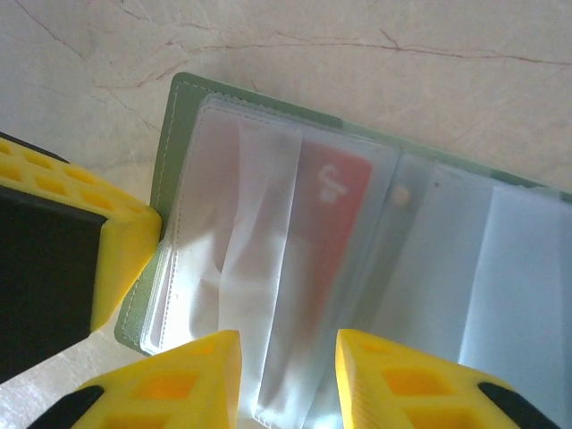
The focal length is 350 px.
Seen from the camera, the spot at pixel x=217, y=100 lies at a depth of 4.5 in.
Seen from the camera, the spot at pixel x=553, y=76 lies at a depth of 3.6 in.
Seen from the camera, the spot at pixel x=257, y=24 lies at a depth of 4.4 in.
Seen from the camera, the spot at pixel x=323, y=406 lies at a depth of 4.3 in.
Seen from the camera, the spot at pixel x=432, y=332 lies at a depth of 3.9 in.
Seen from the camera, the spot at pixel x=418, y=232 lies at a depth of 3.9 in.
